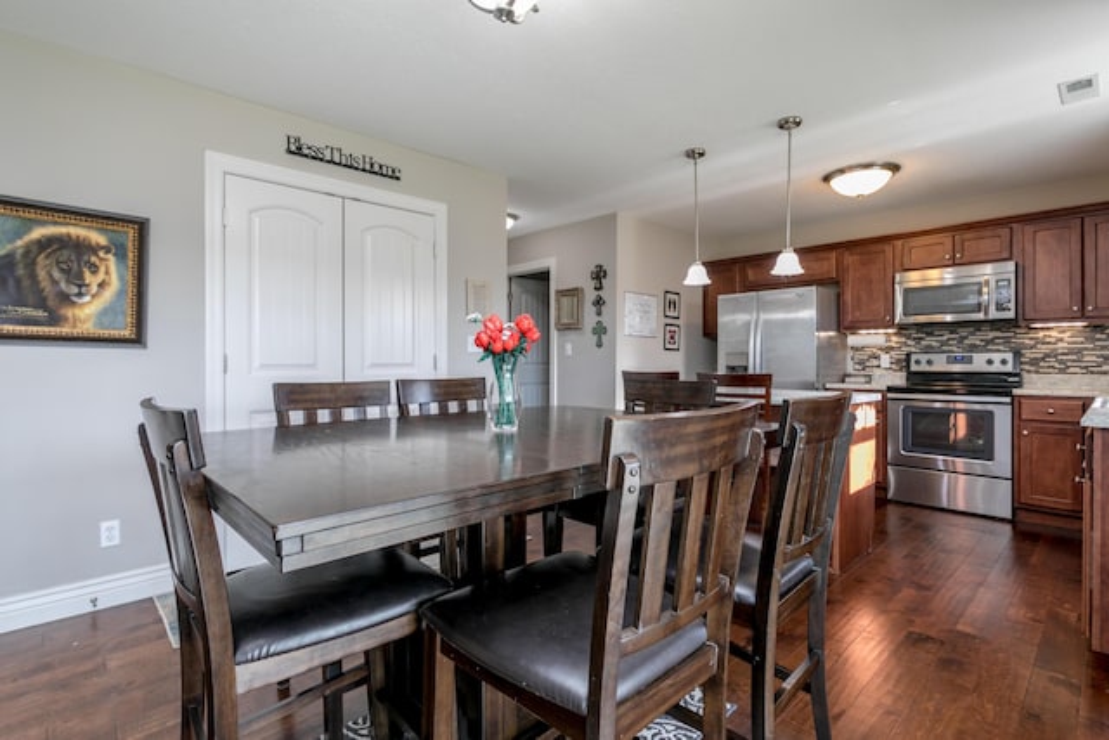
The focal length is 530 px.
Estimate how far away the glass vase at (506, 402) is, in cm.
182.6
